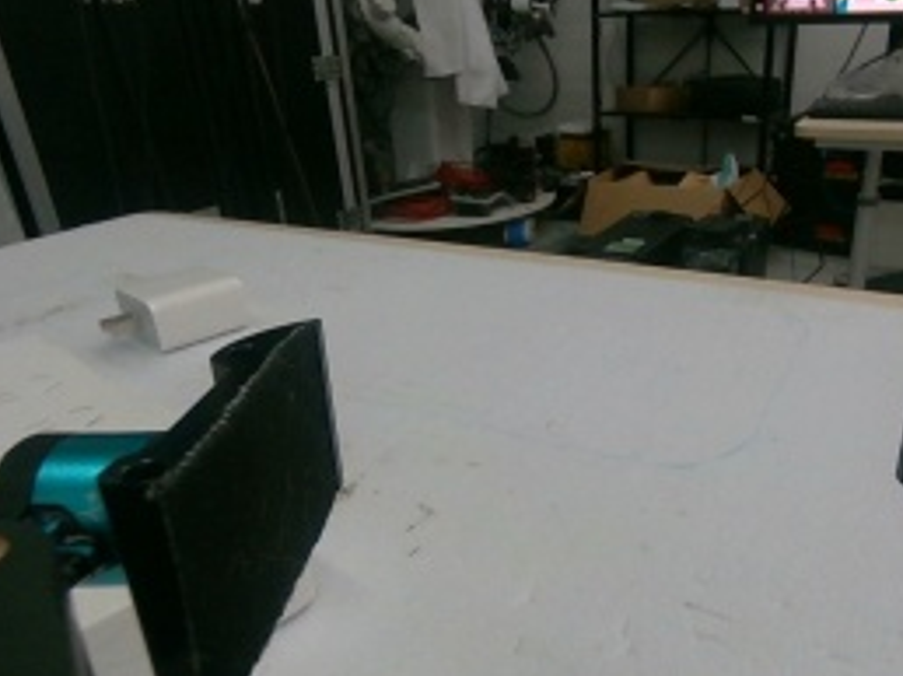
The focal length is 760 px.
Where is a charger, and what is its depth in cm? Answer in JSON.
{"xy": [180, 306], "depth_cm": 37.9}
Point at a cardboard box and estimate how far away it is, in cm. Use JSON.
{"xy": [624, 187], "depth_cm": 258.7}
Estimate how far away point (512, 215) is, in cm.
299.5
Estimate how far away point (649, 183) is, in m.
2.598
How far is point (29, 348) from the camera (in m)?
0.313
